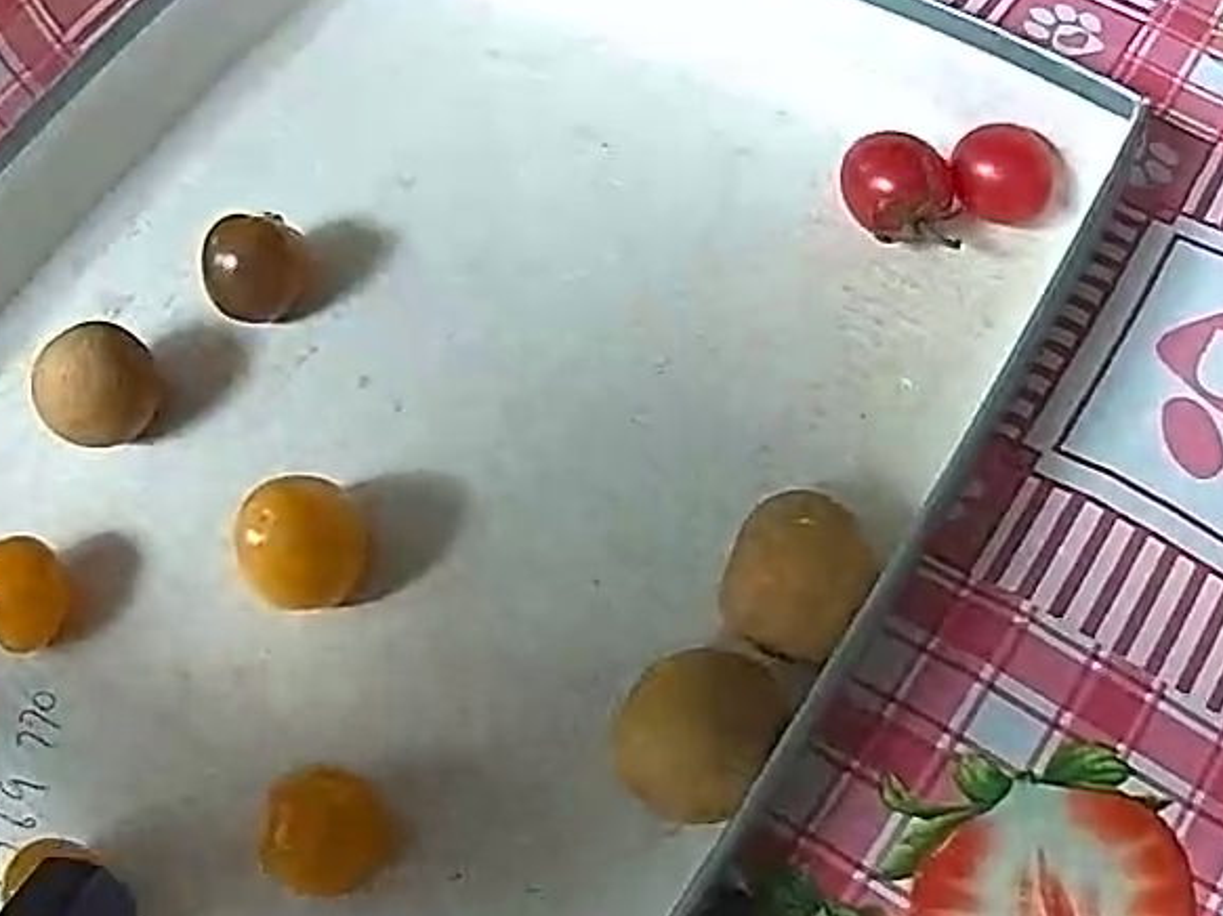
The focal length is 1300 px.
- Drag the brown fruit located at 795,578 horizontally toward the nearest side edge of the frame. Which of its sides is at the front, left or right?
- Right.
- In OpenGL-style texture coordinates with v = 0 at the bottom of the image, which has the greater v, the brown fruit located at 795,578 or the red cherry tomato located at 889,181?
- The red cherry tomato.
